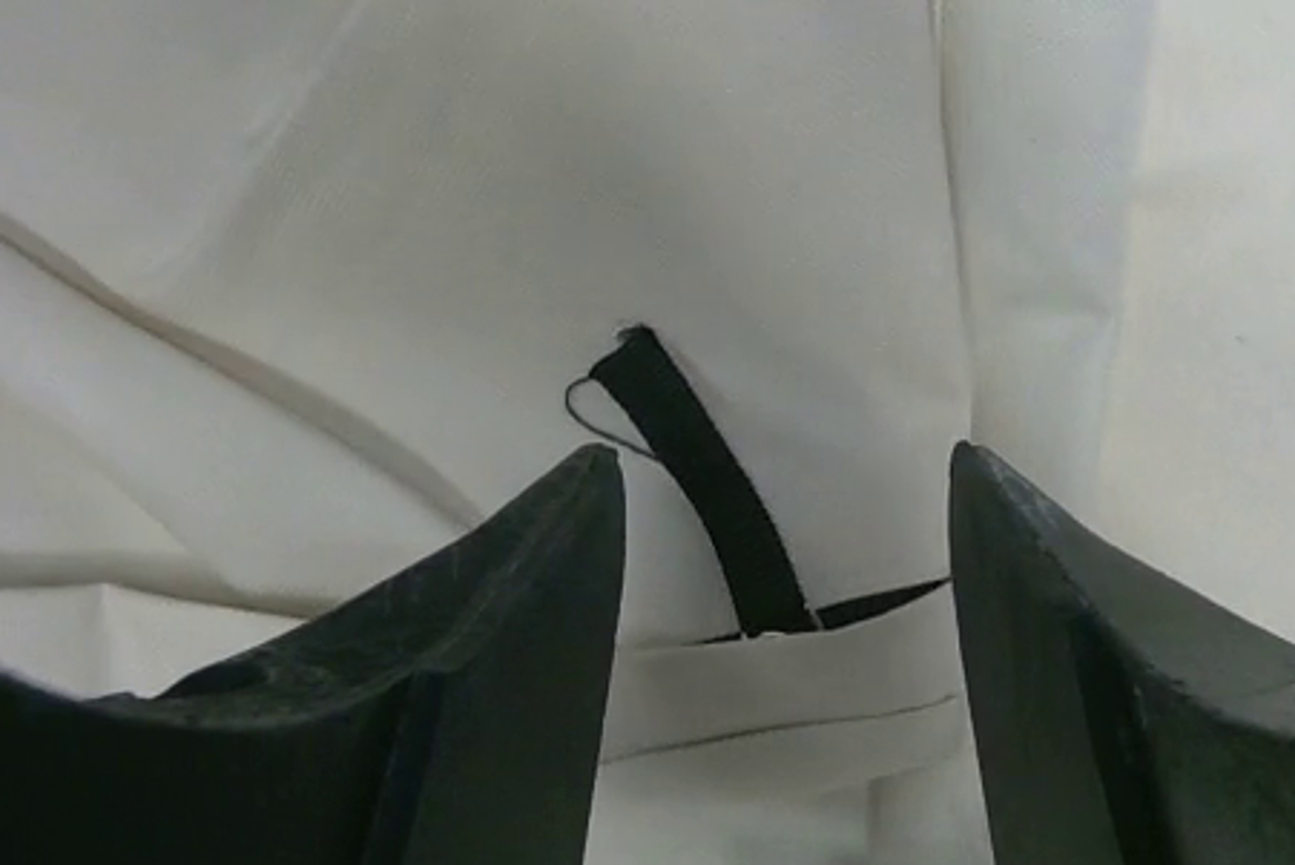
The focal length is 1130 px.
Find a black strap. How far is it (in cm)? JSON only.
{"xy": [641, 375], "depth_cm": 17.9}
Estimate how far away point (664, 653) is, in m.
0.18
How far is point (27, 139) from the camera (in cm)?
16.6
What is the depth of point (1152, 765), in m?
0.07
